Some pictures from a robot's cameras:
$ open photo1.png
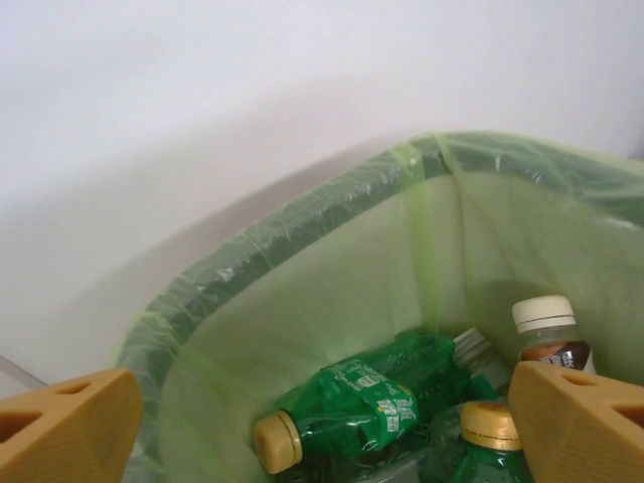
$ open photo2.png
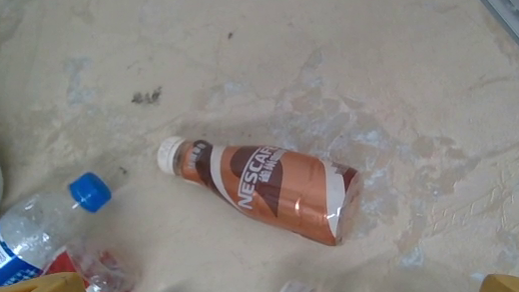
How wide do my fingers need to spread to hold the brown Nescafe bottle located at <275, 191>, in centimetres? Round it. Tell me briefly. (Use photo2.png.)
About 5 cm.

